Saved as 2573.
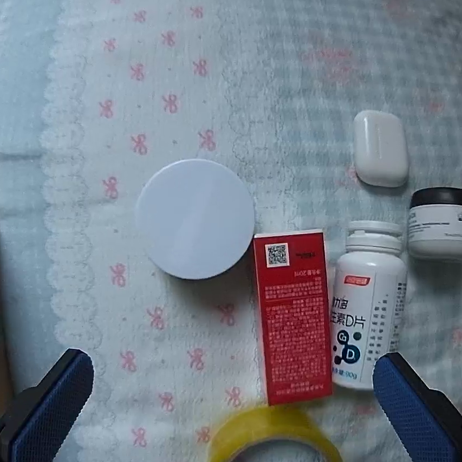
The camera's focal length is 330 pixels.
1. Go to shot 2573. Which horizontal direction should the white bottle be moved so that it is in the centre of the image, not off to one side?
left
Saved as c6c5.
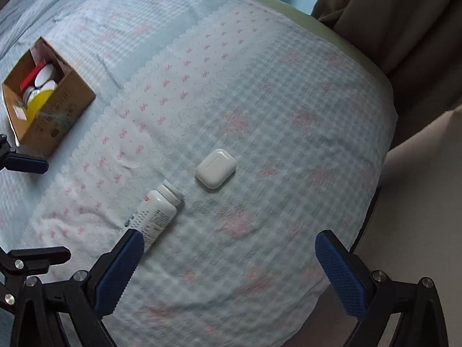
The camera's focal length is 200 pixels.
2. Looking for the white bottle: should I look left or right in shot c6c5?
left
